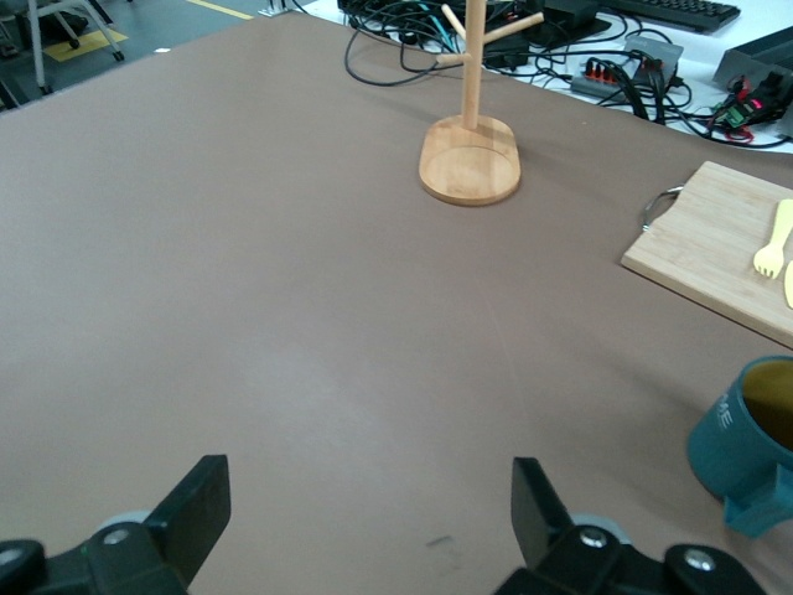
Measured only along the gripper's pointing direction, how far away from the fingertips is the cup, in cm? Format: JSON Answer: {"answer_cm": 15.9}
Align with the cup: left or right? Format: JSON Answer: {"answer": "right"}
